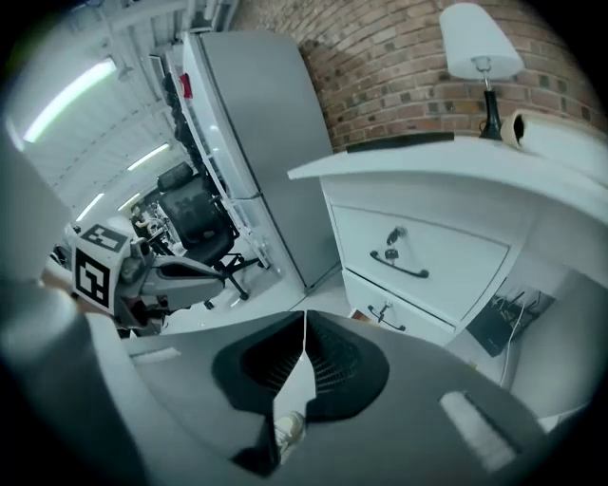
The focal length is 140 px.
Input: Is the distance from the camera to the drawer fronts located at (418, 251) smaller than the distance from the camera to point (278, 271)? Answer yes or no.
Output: Yes.
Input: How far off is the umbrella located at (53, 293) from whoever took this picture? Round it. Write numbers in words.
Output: Not in this picture.
